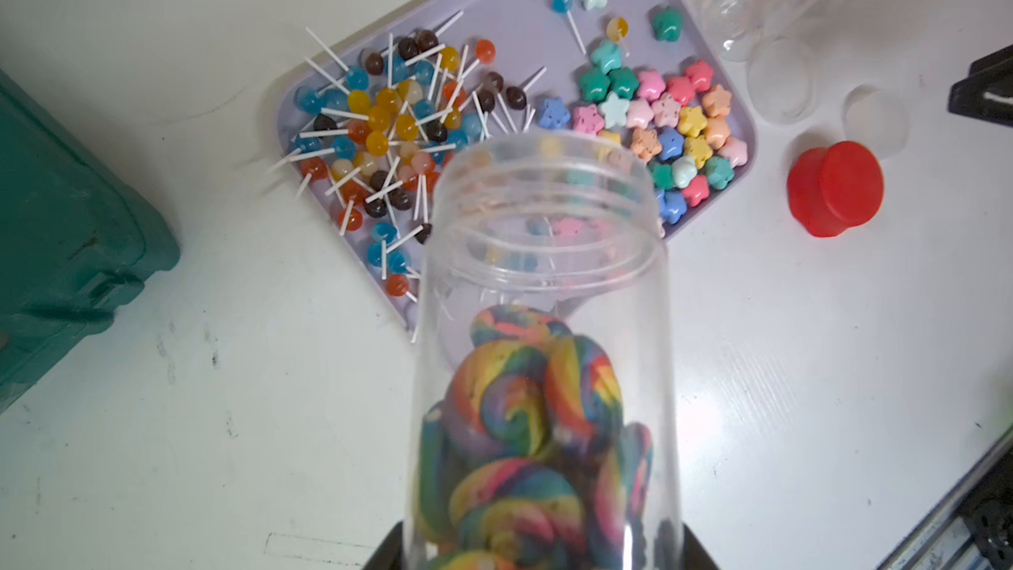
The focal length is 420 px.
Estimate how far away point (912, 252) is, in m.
0.381
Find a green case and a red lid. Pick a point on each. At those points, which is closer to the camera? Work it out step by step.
Green case: pixel (58, 240), depth ≈ 19.7 cm
Red lid: pixel (850, 170), depth ≈ 33.1 cm
Depths: 19.7 < 33.1
Answer: green case
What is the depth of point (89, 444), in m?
0.242
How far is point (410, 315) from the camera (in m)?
0.280
